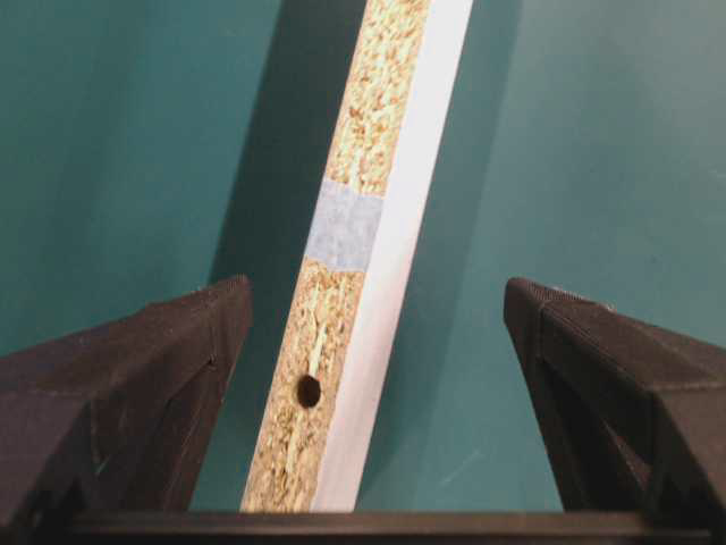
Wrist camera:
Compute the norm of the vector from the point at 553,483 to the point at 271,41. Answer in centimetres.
15 centimetres.

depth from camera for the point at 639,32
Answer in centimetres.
20 centimetres.

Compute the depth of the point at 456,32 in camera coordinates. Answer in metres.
0.20 metres.

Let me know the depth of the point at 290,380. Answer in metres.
0.15 metres.

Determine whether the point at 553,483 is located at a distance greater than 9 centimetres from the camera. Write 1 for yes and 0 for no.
1

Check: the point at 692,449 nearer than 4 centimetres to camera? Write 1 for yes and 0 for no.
0

